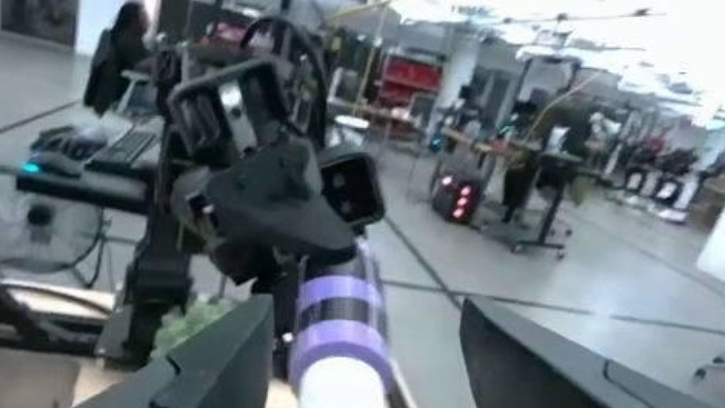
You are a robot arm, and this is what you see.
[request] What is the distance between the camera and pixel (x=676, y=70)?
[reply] The camera is 593.1cm from pixel (x=676, y=70).
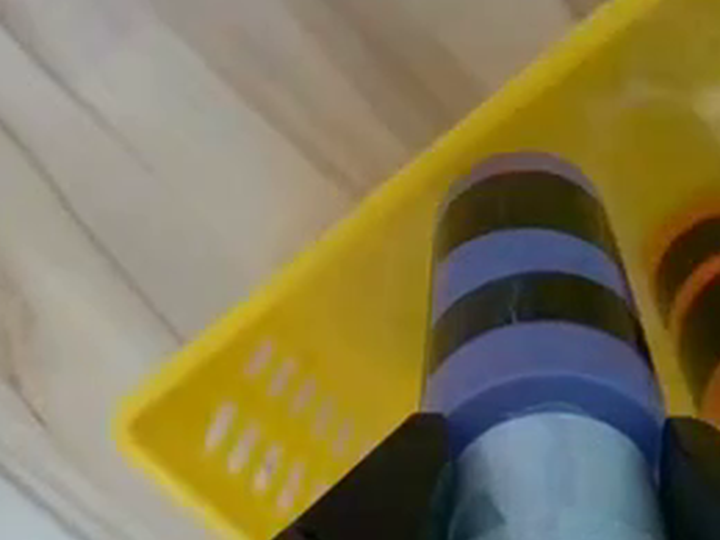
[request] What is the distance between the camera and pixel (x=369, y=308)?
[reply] The camera is 22.1cm from pixel (x=369, y=308).
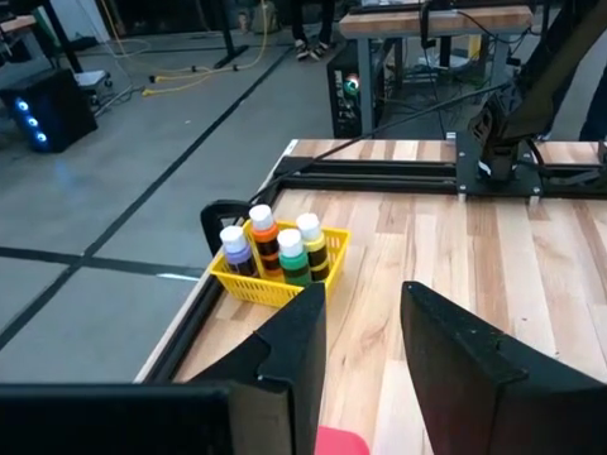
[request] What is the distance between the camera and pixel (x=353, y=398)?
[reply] The camera is 40.9cm from pixel (x=353, y=398).
